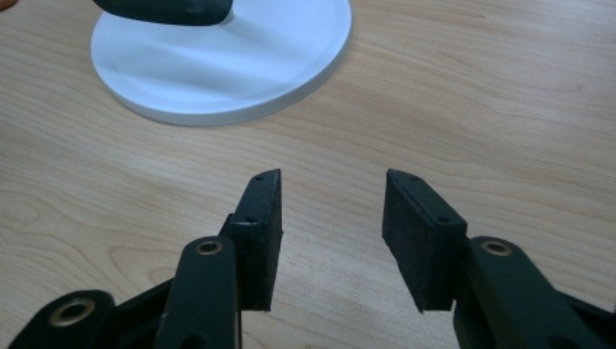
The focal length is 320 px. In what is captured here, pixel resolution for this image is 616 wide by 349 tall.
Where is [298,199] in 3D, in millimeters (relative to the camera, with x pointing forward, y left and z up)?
(184, 5, -15)

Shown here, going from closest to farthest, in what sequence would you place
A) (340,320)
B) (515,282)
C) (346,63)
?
(515,282)
(340,320)
(346,63)

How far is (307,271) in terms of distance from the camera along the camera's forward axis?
163 mm

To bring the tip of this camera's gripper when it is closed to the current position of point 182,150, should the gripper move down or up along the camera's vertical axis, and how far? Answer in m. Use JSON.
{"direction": "up", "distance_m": 0.022}

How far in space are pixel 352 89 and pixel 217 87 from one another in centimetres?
9.5

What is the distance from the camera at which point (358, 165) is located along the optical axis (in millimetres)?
194

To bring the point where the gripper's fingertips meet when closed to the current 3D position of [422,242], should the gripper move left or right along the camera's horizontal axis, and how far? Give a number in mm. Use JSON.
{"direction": "right", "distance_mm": 19}

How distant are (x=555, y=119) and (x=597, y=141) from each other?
0.085ft

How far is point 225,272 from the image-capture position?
0.202ft

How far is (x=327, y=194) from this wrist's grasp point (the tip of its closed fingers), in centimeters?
7.2

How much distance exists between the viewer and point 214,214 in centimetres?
18.1

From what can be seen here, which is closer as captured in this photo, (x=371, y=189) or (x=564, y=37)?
(x=371, y=189)

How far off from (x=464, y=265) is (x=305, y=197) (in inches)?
4.71

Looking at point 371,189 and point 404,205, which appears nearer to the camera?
point 404,205

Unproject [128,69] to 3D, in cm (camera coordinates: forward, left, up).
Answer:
(23.1, 13.2, 7.7)

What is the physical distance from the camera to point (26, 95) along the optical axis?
0.771ft

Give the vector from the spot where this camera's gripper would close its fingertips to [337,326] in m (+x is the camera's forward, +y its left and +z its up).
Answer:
(0.036, -0.006, -0.065)

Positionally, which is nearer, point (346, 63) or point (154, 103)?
point (154, 103)

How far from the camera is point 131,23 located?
0.843 ft

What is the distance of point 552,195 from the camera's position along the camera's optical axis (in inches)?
7.03

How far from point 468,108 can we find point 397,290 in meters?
0.13

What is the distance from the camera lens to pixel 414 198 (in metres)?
0.08

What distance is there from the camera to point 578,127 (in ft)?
0.66

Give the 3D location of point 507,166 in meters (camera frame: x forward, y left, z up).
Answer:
(0.189, -0.121, 0.005)

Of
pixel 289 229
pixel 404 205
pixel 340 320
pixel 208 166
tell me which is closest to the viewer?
pixel 404 205

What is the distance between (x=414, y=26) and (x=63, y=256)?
0.951ft

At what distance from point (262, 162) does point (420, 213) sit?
0.437 feet
